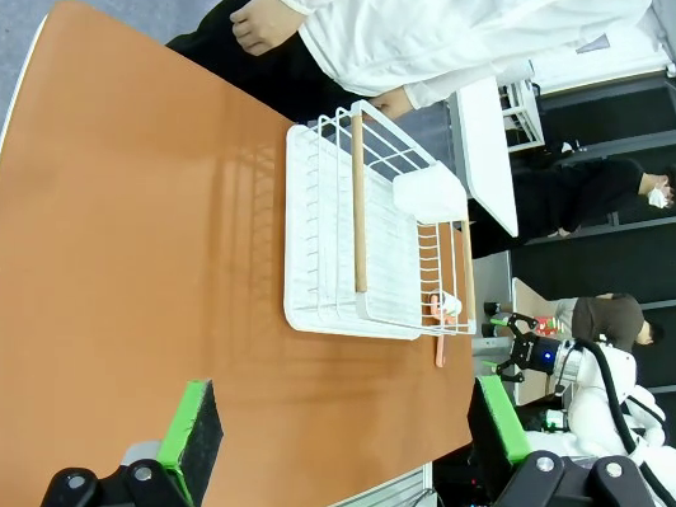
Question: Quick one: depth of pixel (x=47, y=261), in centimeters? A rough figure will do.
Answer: Depth: 36 centimeters.

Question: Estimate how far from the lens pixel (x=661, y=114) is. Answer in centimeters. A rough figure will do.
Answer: 304 centimeters or so.

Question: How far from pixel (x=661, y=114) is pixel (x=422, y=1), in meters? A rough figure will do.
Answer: ~3.63 meters

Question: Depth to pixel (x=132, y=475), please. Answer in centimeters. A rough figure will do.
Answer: 10 centimeters from the camera.

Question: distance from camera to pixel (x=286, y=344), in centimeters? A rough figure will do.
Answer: I'd estimate 62 centimeters.

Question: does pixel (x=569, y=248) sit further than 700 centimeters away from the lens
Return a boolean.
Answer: false

